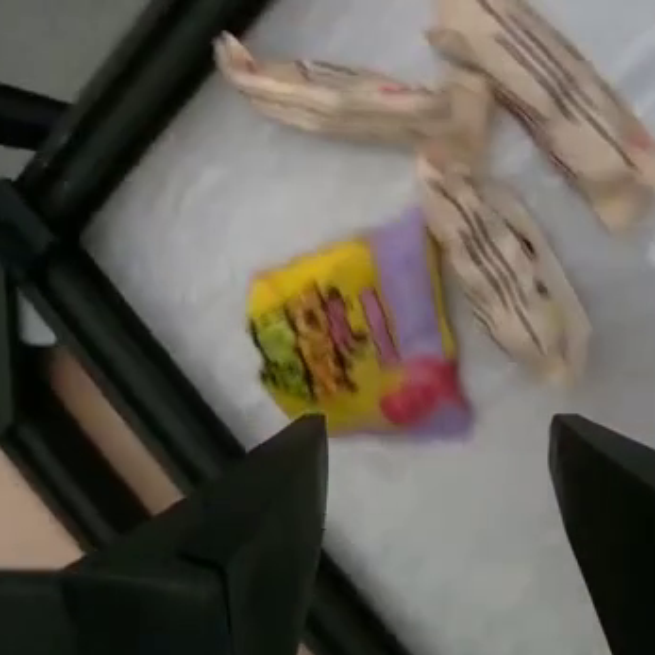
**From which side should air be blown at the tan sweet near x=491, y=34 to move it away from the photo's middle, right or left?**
Left

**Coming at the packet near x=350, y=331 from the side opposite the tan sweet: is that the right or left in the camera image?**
Left

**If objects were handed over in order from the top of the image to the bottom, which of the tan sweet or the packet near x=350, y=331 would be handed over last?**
The packet

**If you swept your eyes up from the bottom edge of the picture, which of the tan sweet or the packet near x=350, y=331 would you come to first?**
The packet

